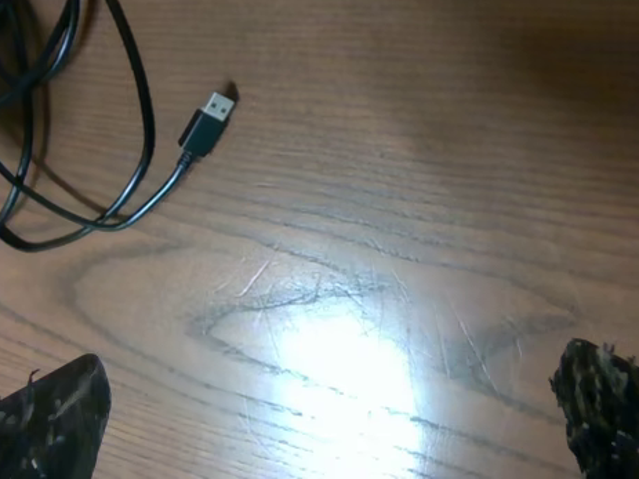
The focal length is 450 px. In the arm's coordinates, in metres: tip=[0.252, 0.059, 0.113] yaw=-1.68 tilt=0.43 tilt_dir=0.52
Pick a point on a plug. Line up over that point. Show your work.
Plug: pixel (207, 123)
Spot straight below the gripper: (389, 281)
Gap right in the picture ~ -0.090 m
Gap up in the picture ~ 0.076 m
Picture right, in the arm's axes = (cos(yaw), sin(yaw)) = (cos(-1.68), sin(-1.68)) = (-0.109, -0.994)
Picture up, in the arm's axes = (-sin(yaw), cos(yaw)) = (0.994, -0.109)
Move = gap right * picture right + gap up * picture up = -0.090 * (-0.109, -0.994) + 0.076 * (0.994, -0.109) = (0.085, 0.081) m
New position = tip + move = (0.252, 0.059) + (0.085, 0.081) = (0.337, 0.140) m
Distance to move = sqrt(0.085**2 + 0.081**2) = 0.117 m
Lined up before moving (within 0.02 m)? 0.117 >= 0.02, so no
